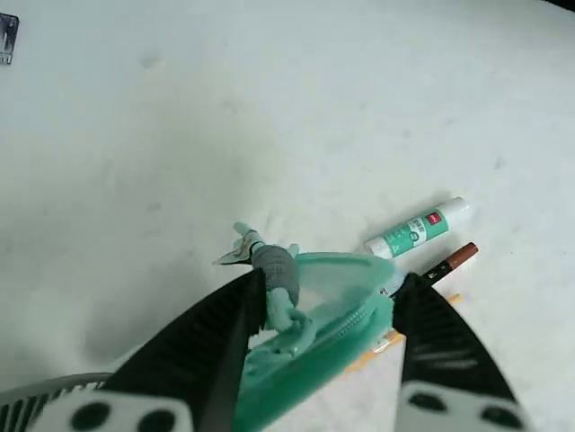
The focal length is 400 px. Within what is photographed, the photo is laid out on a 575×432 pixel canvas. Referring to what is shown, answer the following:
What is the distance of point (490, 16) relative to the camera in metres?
0.376

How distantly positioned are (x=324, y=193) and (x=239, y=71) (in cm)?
14.2

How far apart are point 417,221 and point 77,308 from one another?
292 millimetres

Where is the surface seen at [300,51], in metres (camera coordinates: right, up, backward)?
(0.005, 0.154, -0.380)

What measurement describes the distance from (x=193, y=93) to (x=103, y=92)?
86mm

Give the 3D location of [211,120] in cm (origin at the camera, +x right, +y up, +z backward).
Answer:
(-7.7, 8.8, -37.2)

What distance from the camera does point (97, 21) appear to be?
39.9cm

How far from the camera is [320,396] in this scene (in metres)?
0.312

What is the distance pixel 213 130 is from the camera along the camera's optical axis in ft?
1.213

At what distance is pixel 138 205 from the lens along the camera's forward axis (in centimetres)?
36.0

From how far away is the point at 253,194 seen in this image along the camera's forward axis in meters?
0.355

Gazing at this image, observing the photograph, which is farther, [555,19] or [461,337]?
[555,19]

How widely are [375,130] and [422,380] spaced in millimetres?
299

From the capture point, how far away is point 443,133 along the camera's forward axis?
0.354 meters

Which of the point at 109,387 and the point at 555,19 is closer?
the point at 109,387

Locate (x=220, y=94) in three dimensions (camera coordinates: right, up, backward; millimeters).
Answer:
(-69, 112, -376)

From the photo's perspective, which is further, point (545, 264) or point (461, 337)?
point (545, 264)

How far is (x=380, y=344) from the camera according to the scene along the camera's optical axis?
1.022 feet

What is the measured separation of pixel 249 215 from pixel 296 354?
0.230 metres

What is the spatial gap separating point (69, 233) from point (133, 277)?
72 millimetres

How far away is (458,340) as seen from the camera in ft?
0.323
